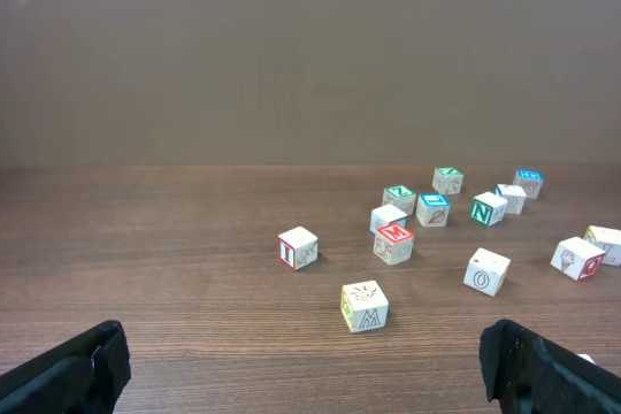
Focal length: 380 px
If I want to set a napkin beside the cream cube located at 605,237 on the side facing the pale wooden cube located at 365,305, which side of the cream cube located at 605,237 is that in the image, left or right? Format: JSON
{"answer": "left"}
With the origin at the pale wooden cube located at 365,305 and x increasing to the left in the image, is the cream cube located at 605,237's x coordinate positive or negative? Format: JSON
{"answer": "negative"}
